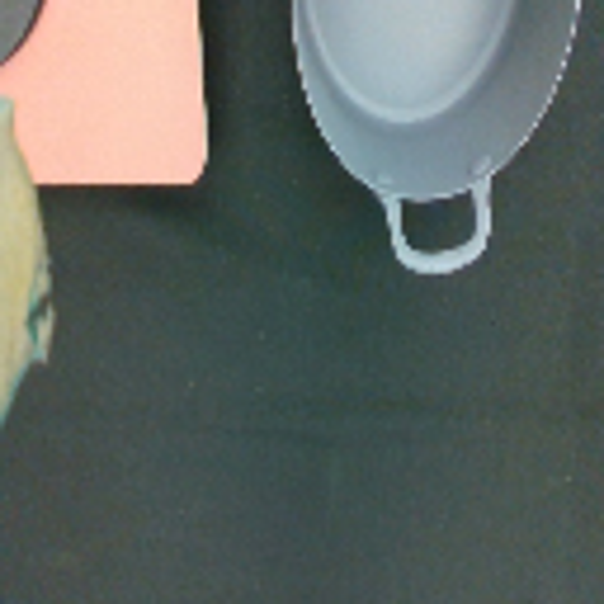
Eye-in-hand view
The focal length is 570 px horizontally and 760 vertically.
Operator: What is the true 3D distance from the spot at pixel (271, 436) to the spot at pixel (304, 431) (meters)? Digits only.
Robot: 0.020
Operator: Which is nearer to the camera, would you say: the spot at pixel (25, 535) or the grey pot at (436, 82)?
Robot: grey pot at (436, 82)
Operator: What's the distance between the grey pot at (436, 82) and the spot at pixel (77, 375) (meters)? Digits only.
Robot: 0.225
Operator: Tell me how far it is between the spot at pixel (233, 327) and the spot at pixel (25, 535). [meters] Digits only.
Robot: 0.171
